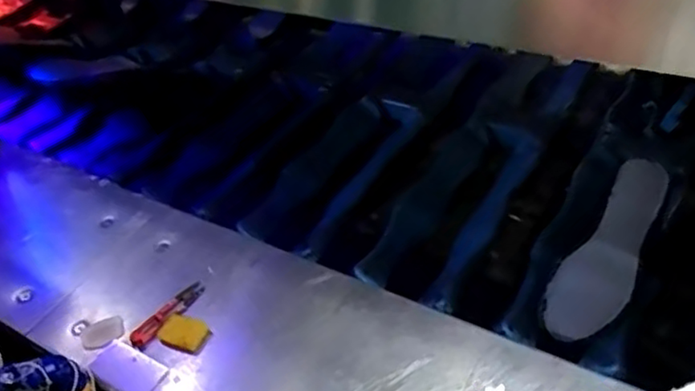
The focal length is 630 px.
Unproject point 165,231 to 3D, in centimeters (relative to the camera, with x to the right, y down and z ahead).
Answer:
(-23.9, 4.8, 82.3)

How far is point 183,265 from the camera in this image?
77.2cm

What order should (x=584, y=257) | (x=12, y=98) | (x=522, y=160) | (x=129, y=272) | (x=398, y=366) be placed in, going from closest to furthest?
(x=398, y=366), (x=584, y=257), (x=129, y=272), (x=522, y=160), (x=12, y=98)

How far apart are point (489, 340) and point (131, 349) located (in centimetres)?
38.6

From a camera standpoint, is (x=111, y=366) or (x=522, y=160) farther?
(x=522, y=160)

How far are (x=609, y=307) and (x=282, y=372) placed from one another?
1.184ft

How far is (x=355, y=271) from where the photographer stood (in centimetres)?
77.7

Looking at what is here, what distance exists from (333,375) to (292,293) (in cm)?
12.3

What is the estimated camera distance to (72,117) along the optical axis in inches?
44.72

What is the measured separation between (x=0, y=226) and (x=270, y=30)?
0.655 metres

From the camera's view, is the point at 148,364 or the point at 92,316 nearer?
the point at 148,364

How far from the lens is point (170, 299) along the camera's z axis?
73.4 cm

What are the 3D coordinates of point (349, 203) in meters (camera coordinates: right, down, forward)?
(0.003, 0.012, 0.922)

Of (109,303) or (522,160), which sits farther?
(522,160)

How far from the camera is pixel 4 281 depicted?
81.6 cm

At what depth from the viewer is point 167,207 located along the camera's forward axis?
2.857 feet

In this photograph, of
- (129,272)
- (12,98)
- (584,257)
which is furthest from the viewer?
(12,98)

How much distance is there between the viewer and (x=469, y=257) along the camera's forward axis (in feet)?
2.587

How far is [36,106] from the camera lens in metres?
1.141

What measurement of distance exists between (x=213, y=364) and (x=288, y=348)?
0.082 m

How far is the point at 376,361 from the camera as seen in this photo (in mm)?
636

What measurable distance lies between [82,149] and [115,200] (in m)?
0.242

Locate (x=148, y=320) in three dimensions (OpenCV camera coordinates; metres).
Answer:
(-0.226, 0.142, 0.711)
